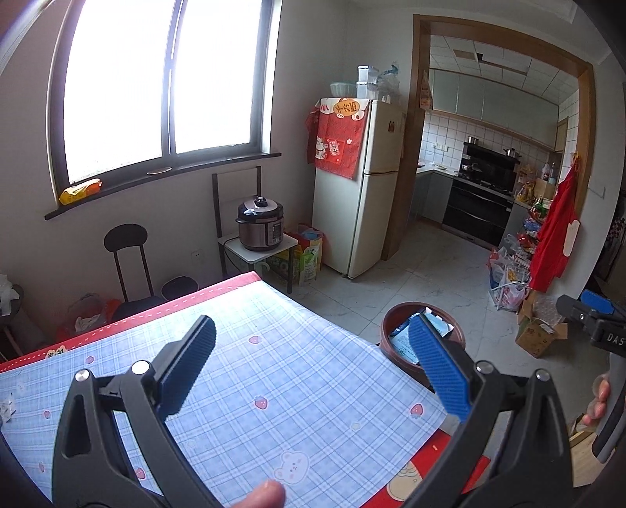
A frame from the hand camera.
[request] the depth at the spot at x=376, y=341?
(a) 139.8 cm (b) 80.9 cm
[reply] a
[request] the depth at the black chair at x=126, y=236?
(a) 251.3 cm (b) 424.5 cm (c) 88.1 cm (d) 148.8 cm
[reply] c
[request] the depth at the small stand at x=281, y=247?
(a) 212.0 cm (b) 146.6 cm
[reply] b
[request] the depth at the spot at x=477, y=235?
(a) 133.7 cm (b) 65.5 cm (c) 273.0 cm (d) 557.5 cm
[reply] c
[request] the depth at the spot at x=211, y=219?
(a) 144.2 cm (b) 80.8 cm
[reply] a
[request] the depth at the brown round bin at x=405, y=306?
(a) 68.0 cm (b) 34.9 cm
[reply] a
